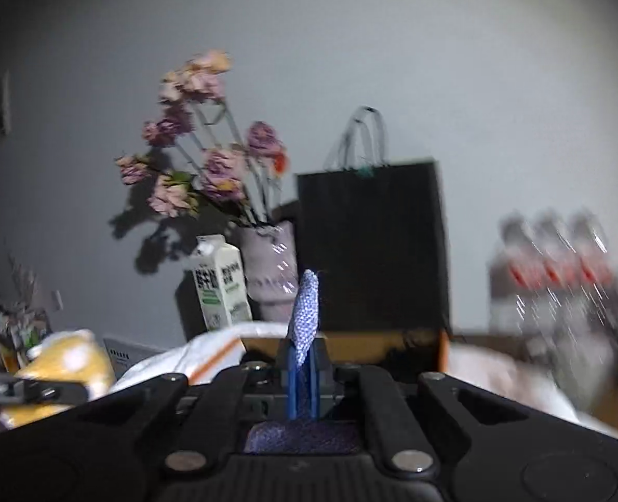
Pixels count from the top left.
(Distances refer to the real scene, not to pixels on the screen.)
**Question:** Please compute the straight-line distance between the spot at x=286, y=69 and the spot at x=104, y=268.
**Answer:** Best guess: 916 millimetres.

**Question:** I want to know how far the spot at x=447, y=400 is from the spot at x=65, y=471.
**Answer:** They're about 75 millimetres apart.

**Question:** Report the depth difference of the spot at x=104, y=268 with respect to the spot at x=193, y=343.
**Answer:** It's 599 millimetres deeper.

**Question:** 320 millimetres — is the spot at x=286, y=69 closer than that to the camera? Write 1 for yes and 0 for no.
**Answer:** 0

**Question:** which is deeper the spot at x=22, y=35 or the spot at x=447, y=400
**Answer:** The spot at x=22, y=35 is the more distant one.

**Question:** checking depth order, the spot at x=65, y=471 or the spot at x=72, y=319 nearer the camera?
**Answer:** The spot at x=65, y=471 is the nearer one.

